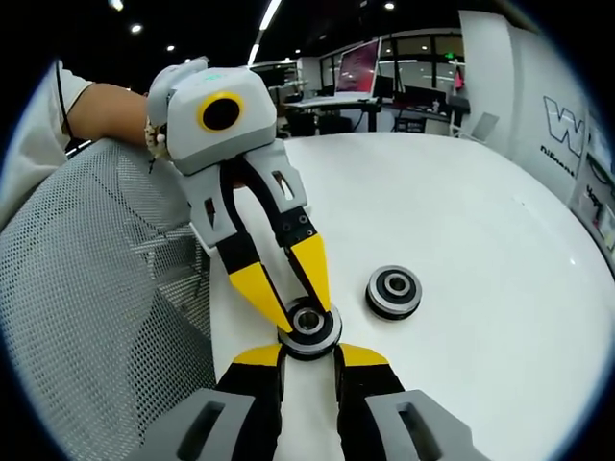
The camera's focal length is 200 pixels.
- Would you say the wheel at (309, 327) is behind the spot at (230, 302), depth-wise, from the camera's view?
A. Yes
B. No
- B. No
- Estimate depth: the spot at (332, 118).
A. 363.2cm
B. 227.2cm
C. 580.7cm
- B. 227.2cm
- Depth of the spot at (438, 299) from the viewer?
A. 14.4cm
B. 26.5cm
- A. 14.4cm
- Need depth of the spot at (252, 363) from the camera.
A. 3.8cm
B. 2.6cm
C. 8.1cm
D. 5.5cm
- C. 8.1cm
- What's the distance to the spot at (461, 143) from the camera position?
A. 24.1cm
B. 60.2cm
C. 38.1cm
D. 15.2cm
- B. 60.2cm
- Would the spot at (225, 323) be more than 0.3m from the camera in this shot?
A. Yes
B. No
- B. No
